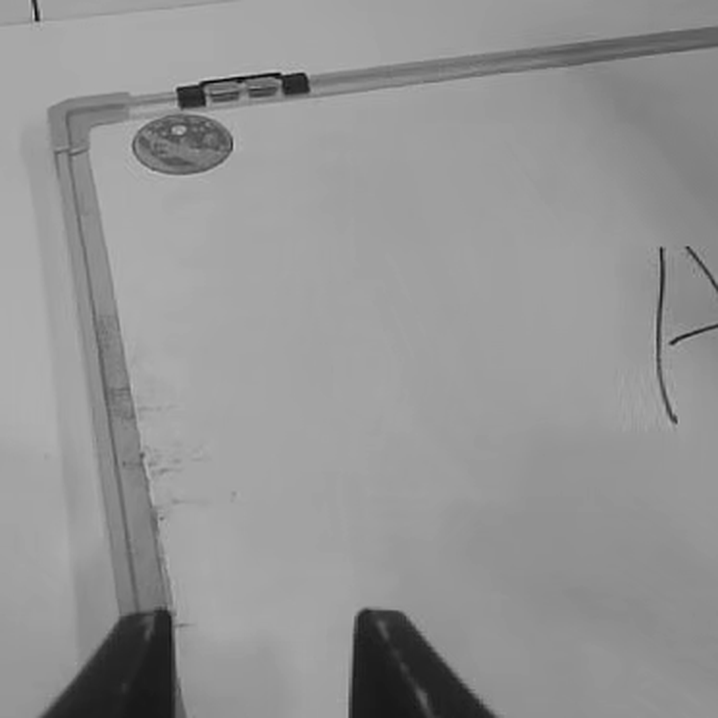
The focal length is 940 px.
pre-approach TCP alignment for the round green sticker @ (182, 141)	Left: 41 millimetres and up: 36 millimetres.
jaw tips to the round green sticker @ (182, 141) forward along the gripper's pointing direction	446 millimetres.
